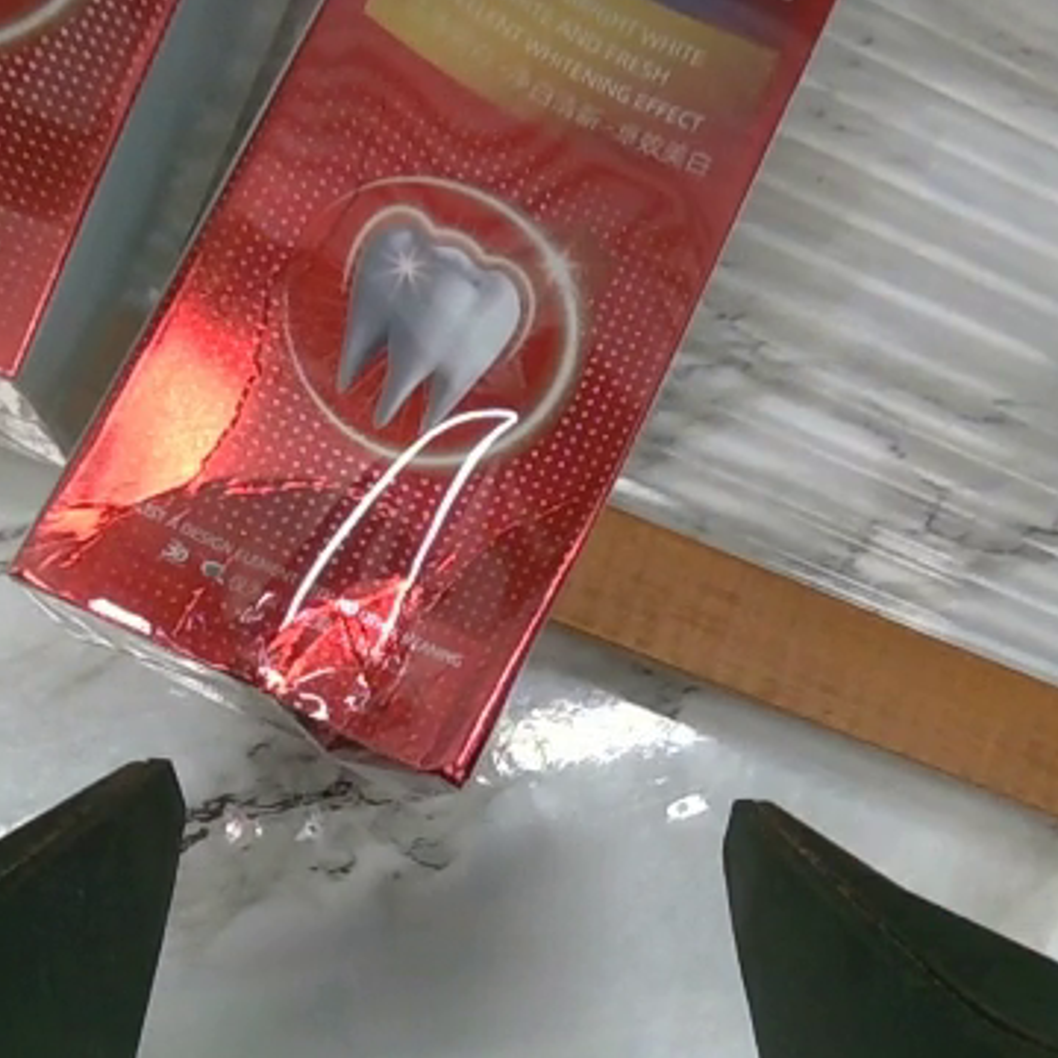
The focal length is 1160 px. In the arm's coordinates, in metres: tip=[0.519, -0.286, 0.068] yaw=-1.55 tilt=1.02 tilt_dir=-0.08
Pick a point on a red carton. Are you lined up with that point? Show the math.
Red carton: pixel (336, 492)
Where the gripper would land, going straight down: (412, 831)
Offset right in the image ≈ -0.015 m
Offset up in the image ≈ 0.037 m
Image right, in the arm's axes = (cos(yaw), sin(yaw)) = (cos(-1.55), sin(-1.55)) = (0.021, -1.000)
Image up, in the arm's axes = (-sin(yaw), cos(yaw)) = (1.000, 0.021)
Move = offset right · image right + offset up · image up = -0.015 · (0.021, -1.000) + 0.037 · (1.000, 0.021) = (0.037, 0.016) m
Target = tip + move = (0.519, -0.286) + (0.037, 0.016) = (0.556, -0.270) m
Distance to move = √(0.037² + 0.016²) = 0.040 m
Lined up (within 0.02 m)? 0.040 ≥ 0.02, so no
